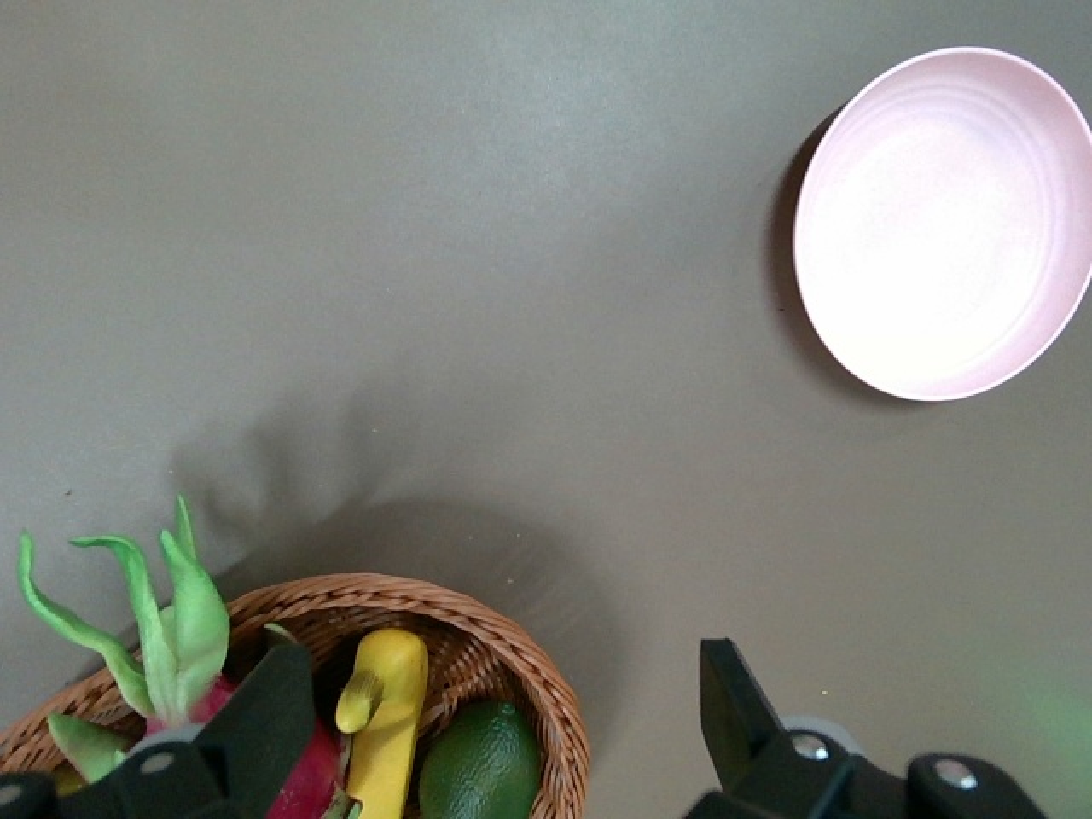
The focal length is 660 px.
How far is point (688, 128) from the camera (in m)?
0.368
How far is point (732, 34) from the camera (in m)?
0.362
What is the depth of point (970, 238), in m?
0.402
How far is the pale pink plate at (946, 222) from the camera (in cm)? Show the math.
Physical size ≈ 19.9 cm
Edge pixels: (941, 50), (941, 401)
Size in the image = 401 - 50 = 351 px
Depth = focal length · physical size / size in the image = 660 · 19.9 / 351 = 37.4 cm
